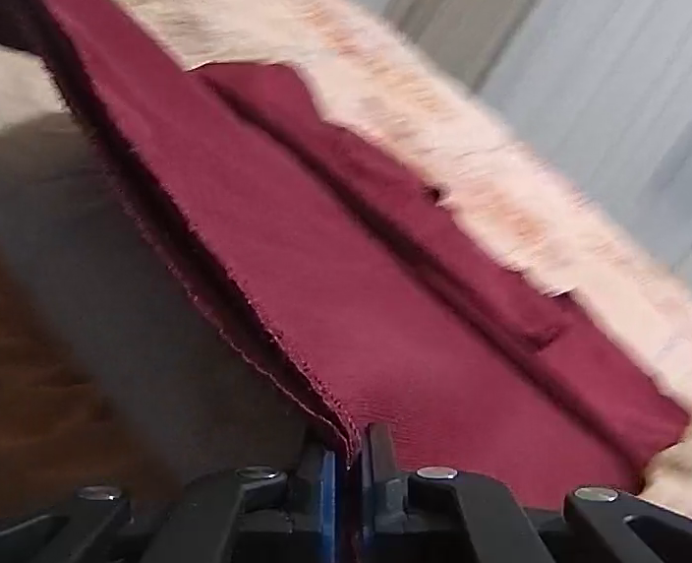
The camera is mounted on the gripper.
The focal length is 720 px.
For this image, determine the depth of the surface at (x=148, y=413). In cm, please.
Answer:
34.2 cm
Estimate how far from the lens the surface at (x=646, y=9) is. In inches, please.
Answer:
107.5 in
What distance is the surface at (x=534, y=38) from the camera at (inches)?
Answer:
117.1 in
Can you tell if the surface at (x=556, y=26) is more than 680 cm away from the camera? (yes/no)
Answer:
no
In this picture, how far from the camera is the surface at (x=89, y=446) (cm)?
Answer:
34.6 cm
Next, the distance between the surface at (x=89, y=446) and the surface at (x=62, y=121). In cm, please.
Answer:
20.2 cm
